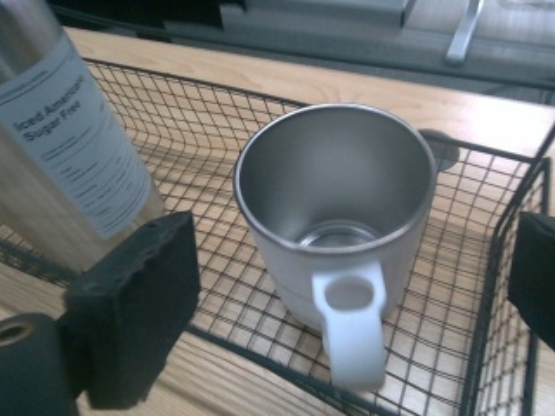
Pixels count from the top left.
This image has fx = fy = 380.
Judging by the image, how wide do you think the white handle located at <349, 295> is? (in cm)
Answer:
It measures about 2 centimetres.
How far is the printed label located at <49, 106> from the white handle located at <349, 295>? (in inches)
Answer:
approx 6 inches
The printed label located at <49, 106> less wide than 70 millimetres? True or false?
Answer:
true
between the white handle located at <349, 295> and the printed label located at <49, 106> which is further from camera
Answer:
I'd go with the printed label.
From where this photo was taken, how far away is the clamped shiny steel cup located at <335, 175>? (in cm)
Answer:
About 22 centimetres from the camera.
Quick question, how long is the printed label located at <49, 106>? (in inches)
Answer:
Maybe 4 inches.
